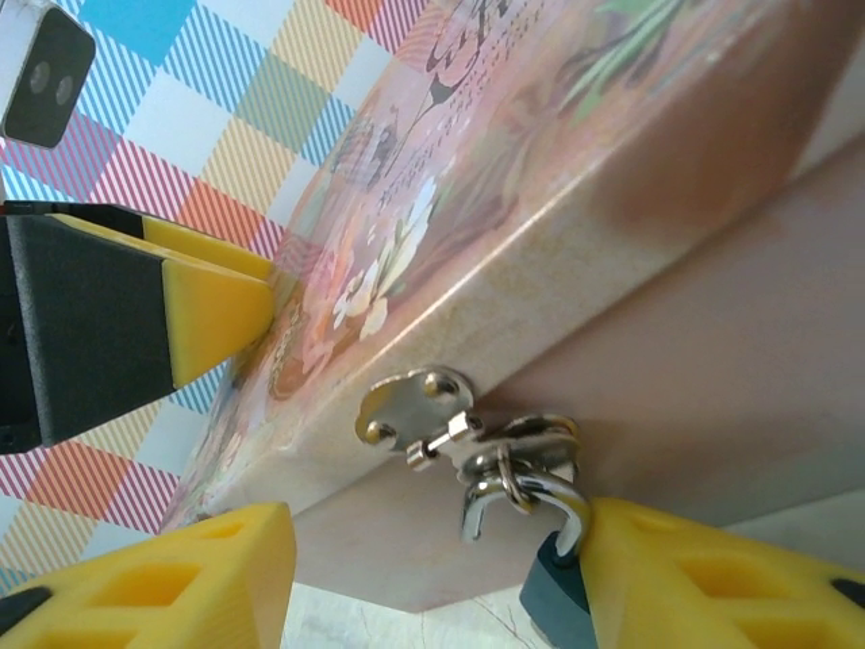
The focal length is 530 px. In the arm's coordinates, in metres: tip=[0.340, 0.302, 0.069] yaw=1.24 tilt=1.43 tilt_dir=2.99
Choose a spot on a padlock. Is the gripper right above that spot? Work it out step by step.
Padlock: at (552, 592)
Spot straight below the gripper: (461, 537)
Gap right in the image ≈ 0.005 m
Gap up in the image ≈ -0.008 m
Image right, in the arm's axes = (cos(yaw), sin(yaw)) = (cos(1.24), sin(1.24)) = (0.325, 0.946)
Image up, in the arm's axes = (-sin(yaw), cos(yaw)) = (-0.946, 0.325)
Move = gap right × image right + gap up × image up = 0.005 × (0.325, 0.946) + (-0.008) × (-0.946, 0.325) = (0.009, 0.002) m
Goal = tip + move = (0.340, 0.302) + (0.009, 0.002) = (0.349, 0.304) m
Length of the move = √(0.009² + 0.002²) = 0.009 m
Lined up (within 0.02 m)? 0.009 < 0.02, so yes
